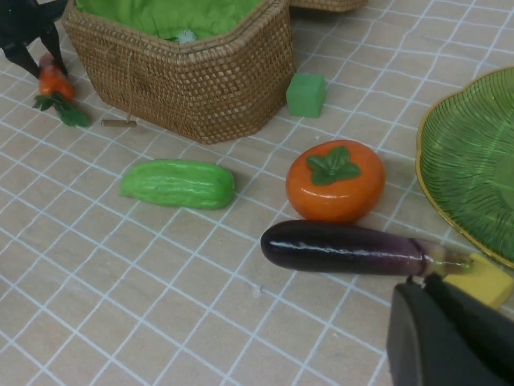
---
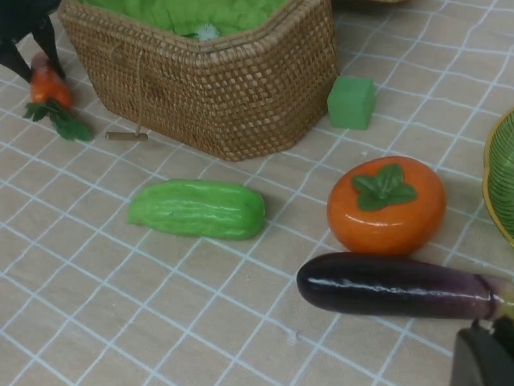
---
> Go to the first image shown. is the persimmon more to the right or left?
right
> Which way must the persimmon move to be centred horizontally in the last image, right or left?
left
